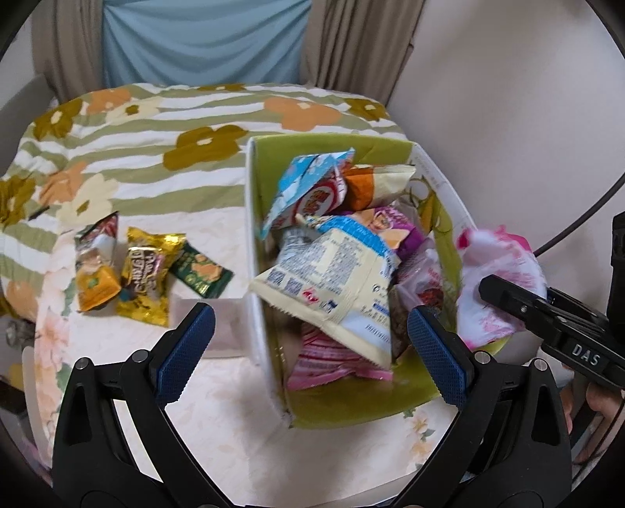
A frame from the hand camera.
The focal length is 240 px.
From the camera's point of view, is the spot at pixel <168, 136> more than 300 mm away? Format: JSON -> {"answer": true}
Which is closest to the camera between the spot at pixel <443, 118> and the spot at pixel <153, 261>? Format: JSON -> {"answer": "spot at pixel <153, 261>"}
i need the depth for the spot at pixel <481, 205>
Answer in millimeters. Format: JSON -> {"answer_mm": 724}
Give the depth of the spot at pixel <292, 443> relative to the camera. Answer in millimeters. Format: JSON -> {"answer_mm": 198}
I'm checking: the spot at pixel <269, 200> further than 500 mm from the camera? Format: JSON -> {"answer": false}
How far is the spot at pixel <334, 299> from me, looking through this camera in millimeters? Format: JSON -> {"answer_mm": 161}
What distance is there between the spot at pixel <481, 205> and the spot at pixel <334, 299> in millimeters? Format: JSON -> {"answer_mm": 848}
